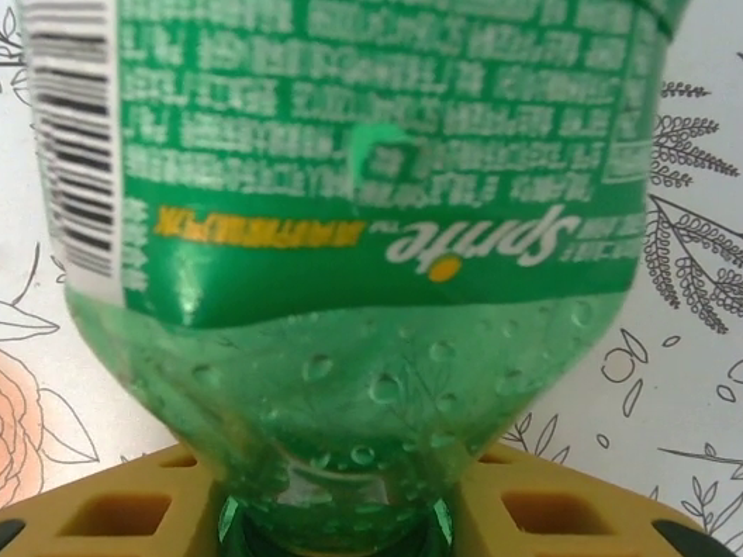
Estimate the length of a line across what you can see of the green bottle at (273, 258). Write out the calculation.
Real size ≈ 5.8 cm
Edges: (62, 258), (636, 258)
Size in pixels = 636 - 62 = 574 px
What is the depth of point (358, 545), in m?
0.065
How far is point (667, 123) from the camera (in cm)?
9.0
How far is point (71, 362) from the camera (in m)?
0.096
